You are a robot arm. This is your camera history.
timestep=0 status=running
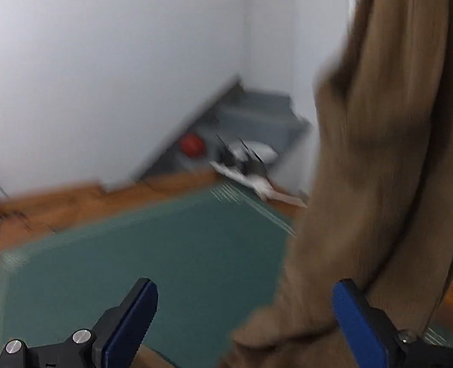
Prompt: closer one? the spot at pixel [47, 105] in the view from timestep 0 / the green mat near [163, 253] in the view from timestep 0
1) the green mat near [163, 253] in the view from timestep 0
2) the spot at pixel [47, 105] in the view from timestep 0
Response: 1) the green mat near [163, 253] in the view from timestep 0

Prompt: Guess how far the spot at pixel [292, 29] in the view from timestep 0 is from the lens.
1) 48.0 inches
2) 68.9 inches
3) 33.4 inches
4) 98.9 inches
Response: 2) 68.9 inches

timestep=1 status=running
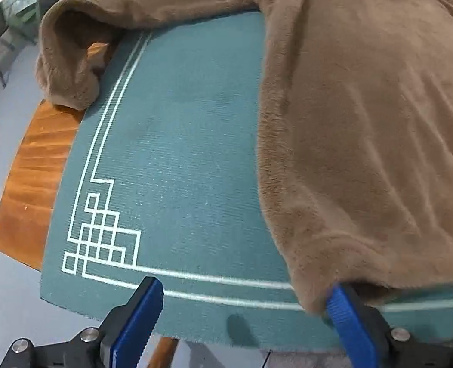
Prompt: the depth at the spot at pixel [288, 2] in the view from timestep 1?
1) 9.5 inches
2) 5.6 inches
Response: 1) 9.5 inches

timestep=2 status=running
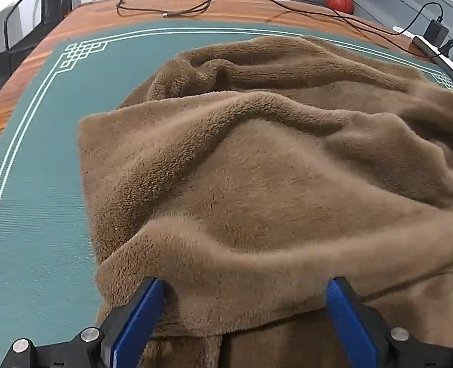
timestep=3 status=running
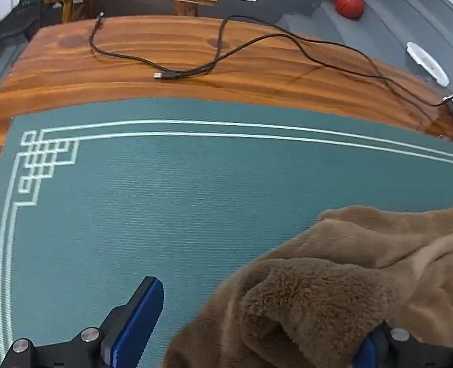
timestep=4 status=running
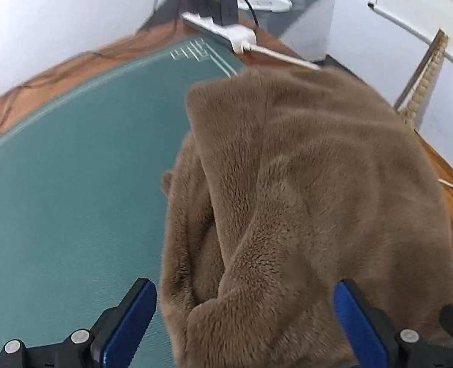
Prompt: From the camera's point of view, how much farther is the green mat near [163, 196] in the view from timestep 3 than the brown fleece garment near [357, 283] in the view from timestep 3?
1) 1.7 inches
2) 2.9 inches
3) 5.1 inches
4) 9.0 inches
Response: 3) 5.1 inches

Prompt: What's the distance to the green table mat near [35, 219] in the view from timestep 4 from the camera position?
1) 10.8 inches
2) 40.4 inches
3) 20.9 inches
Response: 1) 10.8 inches

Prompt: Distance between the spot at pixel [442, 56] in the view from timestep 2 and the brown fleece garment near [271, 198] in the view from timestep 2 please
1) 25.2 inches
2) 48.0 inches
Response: 1) 25.2 inches

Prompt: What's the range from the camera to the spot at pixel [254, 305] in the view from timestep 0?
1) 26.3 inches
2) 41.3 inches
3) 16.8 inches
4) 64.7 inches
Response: 3) 16.8 inches

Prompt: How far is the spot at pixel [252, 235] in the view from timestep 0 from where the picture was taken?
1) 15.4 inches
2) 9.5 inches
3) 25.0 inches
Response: 3) 25.0 inches

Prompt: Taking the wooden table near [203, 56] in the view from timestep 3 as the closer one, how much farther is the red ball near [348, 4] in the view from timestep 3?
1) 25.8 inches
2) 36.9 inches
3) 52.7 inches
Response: 2) 36.9 inches

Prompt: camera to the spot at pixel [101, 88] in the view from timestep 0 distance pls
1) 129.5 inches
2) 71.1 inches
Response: 2) 71.1 inches

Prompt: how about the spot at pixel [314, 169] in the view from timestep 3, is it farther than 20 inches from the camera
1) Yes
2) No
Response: 2) No

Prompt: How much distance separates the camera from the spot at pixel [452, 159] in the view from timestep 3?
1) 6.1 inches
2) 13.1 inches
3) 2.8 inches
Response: 2) 13.1 inches

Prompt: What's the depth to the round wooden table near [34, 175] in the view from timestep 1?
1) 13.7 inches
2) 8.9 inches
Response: 2) 8.9 inches

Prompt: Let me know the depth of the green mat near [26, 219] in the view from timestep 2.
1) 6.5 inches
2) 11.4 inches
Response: 1) 6.5 inches

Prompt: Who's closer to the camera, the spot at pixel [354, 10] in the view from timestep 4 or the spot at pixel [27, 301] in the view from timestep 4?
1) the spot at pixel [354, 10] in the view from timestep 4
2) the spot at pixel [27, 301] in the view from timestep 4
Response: 2) the spot at pixel [27, 301] in the view from timestep 4

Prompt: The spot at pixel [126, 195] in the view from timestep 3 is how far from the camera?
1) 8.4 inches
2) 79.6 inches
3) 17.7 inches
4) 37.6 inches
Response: 1) 8.4 inches

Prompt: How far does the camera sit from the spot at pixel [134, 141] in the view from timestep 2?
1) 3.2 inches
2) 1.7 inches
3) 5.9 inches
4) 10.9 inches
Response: 3) 5.9 inches

